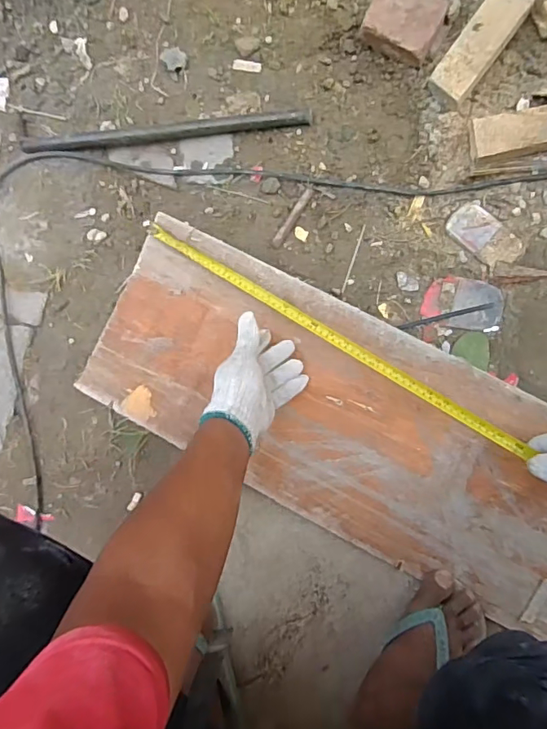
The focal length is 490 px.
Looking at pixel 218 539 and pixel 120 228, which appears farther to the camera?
pixel 120 228

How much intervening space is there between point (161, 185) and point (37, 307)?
0.916ft

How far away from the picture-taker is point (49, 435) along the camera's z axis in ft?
2.74

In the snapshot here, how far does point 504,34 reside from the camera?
670mm

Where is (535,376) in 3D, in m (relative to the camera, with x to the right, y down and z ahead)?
(0.387, 0.018, 0.672)

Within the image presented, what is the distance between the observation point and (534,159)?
26.72 inches

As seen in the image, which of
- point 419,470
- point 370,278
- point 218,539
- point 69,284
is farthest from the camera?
point 69,284

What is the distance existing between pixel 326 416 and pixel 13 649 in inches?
17.51

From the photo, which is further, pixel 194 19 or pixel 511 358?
pixel 194 19

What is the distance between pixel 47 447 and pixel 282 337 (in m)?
0.43

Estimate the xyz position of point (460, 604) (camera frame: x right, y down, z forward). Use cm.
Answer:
(25.5, 32.5, 62.8)

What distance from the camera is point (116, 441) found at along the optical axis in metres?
0.81

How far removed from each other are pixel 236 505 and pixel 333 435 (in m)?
0.25

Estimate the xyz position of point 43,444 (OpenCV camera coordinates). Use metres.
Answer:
(-0.365, 0.130, 0.835)

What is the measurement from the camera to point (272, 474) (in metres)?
0.72

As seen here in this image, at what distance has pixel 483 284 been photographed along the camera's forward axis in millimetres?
700

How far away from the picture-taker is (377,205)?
2.433 feet

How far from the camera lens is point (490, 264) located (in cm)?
70.3

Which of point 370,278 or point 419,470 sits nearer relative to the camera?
point 419,470

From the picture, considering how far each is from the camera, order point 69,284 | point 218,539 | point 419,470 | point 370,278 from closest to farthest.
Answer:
point 218,539
point 419,470
point 370,278
point 69,284

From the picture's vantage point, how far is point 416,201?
73.0 cm

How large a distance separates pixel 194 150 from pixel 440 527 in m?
0.68

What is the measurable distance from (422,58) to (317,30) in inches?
6.82
